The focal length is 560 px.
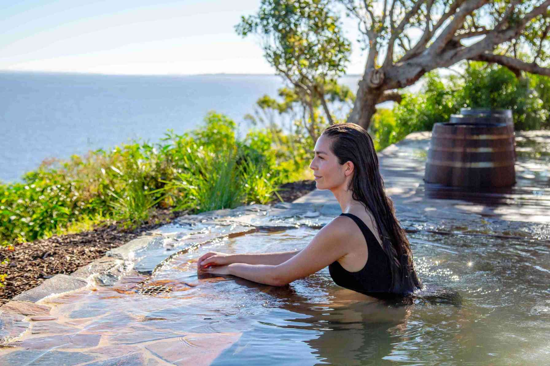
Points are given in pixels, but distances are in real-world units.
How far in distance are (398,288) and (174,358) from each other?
1.43 meters

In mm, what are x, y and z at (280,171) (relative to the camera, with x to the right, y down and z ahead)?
(84, -197, 9375)

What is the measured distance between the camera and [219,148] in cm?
814

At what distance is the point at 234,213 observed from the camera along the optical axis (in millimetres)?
5594

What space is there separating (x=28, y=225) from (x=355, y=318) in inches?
221

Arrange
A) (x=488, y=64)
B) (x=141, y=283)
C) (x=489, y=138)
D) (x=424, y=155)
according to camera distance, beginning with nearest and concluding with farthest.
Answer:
1. (x=141, y=283)
2. (x=489, y=138)
3. (x=424, y=155)
4. (x=488, y=64)

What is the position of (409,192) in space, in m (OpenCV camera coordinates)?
(1.55, 0.10, 6.48)

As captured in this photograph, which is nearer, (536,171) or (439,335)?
(439,335)

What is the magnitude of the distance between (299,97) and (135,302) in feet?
40.8

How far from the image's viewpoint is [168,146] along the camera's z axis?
820cm

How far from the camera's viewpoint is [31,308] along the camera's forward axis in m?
3.18

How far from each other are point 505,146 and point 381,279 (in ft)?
13.6

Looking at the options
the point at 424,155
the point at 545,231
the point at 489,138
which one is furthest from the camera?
the point at 424,155

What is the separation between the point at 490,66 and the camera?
14.5 m

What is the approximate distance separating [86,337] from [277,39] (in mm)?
9101

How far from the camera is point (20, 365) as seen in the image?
2463mm

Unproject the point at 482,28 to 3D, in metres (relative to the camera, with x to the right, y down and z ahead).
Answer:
(4.08, -3.05, 11.05)

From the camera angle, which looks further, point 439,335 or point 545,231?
point 545,231

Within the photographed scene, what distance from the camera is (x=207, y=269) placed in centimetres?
388

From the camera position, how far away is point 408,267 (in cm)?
336

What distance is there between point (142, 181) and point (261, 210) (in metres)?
2.03

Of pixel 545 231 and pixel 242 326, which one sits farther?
pixel 545 231

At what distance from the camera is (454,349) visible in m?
2.67
